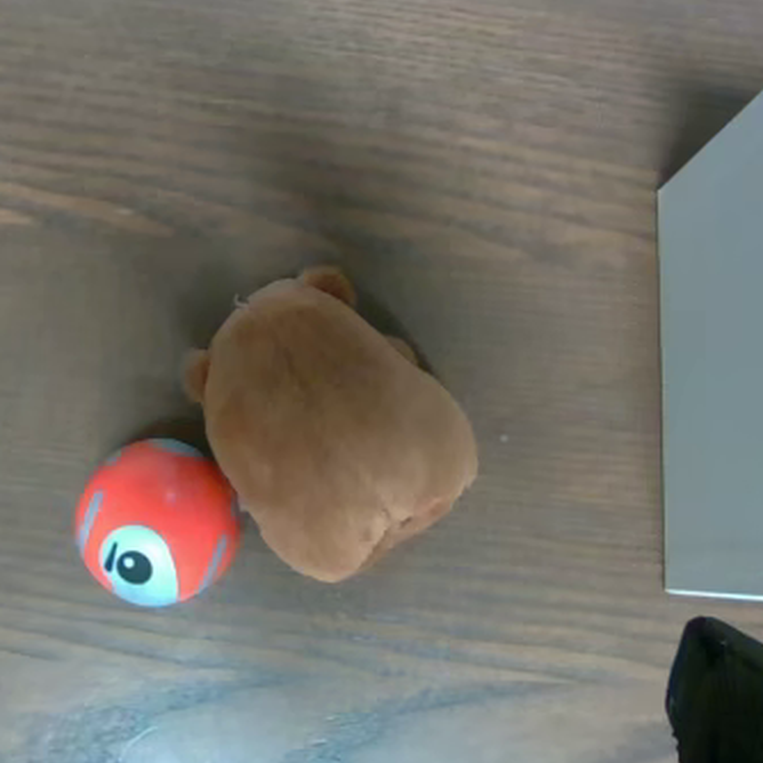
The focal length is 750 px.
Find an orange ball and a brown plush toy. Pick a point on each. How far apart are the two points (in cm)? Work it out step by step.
Orange ball: pixel (158, 533), depth ~ 24.5 cm
Brown plush toy: pixel (341, 439), depth ~ 22.7 cm
Gap across the image ~ 6.7 cm
Depth gap = 24.5 - 22.7 = 1.8 cm
Total distance = sqrt(gap across the image**2 + depth gap**2) = sqrt(6.7**2 + 1.8**2) = 6.9 cm
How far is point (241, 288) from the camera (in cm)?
32.6
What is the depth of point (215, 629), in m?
0.294
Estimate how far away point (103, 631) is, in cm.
29.1
